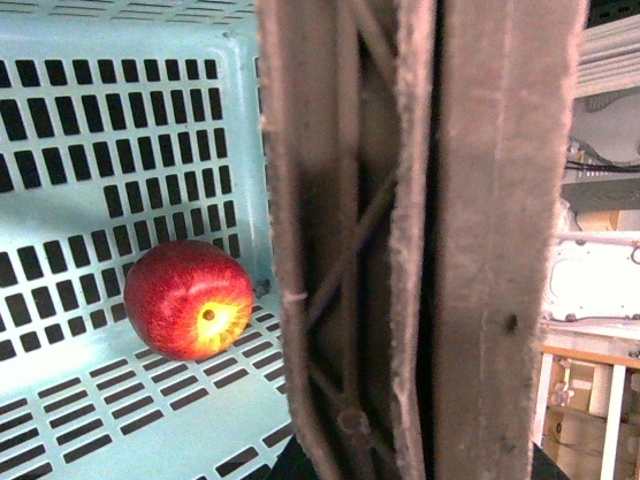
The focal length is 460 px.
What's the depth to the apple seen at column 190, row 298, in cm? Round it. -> approximately 26 cm
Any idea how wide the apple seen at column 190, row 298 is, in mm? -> approximately 71 mm
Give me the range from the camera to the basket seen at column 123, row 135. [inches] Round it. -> approximately 11 in
